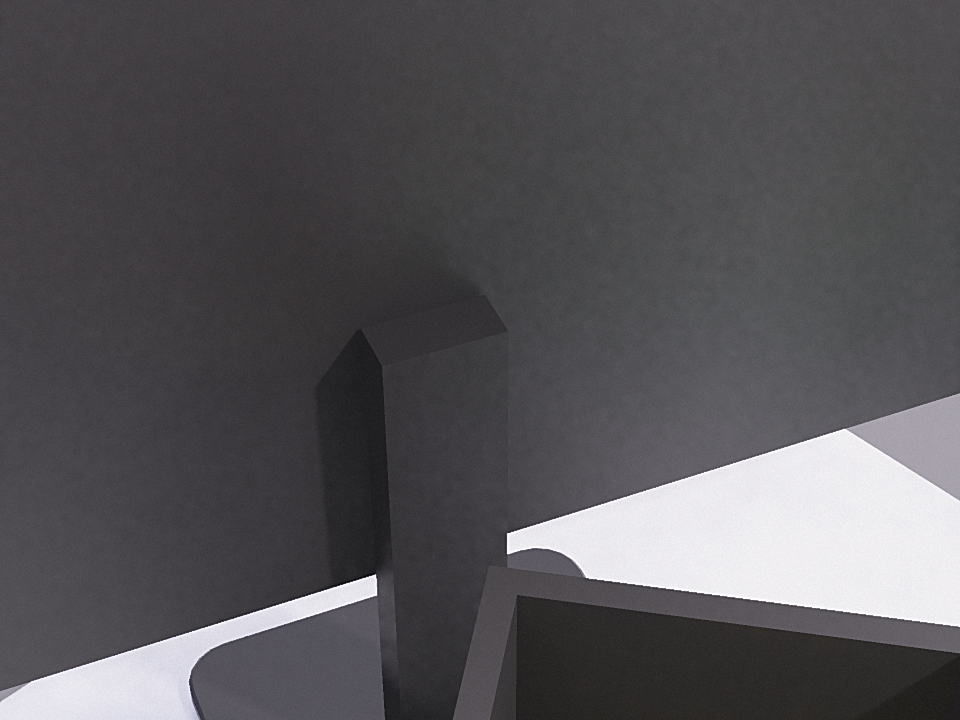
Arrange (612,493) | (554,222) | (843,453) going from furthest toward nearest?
1. (843,453)
2. (612,493)
3. (554,222)

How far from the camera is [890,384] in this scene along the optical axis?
97.0 centimetres

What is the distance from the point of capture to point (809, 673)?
778mm

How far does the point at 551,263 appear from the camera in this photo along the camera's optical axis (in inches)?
32.57

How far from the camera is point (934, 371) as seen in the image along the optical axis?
978mm

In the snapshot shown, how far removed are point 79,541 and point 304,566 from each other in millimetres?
110

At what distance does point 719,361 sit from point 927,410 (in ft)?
4.481

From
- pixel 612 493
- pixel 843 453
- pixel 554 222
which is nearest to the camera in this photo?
pixel 554 222

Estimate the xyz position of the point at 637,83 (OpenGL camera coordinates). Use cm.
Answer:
(6.3, 11.0, -78.3)

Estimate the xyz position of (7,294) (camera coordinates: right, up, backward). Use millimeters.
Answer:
(-174, 24, -728)

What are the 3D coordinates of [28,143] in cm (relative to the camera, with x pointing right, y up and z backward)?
(-15.8, 7.6, -69.1)

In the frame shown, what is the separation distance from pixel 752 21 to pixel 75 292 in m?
0.287

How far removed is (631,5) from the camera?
757mm

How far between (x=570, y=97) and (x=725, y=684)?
24.2 cm

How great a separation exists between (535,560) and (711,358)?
21.5cm

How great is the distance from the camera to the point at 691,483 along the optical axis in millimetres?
1130

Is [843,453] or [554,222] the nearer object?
[554,222]

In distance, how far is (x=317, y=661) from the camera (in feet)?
3.353

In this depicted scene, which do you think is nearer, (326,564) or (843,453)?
(326,564)

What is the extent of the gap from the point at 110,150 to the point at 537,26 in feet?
0.549

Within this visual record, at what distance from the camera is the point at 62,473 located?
31.26 inches

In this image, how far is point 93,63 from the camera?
2.233 ft

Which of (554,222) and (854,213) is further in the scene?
(854,213)
